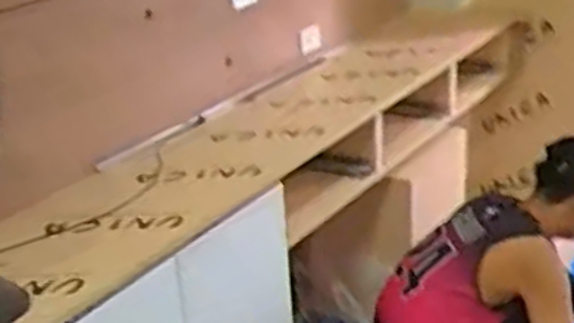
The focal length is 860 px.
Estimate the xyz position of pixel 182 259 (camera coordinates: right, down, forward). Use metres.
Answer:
(-0.228, 0.214, 1.865)

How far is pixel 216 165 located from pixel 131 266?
0.373m

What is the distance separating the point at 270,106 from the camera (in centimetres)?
284.0

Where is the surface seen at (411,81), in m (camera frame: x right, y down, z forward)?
(0.396, -0.255, 2.775)

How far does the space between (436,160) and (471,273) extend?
63.8cm

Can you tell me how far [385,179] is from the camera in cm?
276.8

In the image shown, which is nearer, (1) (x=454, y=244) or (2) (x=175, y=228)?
(2) (x=175, y=228)

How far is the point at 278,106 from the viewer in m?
2.831

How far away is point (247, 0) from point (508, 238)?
105.5cm

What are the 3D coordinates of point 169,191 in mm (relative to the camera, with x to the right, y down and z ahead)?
(-275, 70, 1991)

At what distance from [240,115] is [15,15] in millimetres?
1022

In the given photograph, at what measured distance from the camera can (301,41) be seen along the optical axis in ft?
9.639

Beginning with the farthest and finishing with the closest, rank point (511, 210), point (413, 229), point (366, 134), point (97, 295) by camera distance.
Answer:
point (413, 229)
point (366, 134)
point (511, 210)
point (97, 295)

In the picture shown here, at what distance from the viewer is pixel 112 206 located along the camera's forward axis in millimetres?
1876

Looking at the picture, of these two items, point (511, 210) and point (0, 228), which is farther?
point (511, 210)

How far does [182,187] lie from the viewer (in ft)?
6.621

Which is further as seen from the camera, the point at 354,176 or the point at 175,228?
the point at 354,176

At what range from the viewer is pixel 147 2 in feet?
7.564

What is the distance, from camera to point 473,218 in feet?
7.490

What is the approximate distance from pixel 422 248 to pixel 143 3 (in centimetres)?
100.8

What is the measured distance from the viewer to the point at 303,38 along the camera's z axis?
294.4 centimetres

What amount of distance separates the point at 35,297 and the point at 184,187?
58.4 centimetres

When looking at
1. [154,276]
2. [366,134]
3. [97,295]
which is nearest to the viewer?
[97,295]
